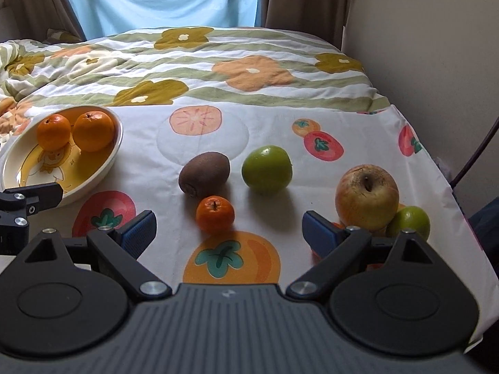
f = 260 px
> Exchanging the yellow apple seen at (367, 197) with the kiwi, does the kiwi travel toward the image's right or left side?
Right.
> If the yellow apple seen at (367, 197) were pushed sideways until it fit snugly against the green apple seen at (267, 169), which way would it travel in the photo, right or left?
Left.
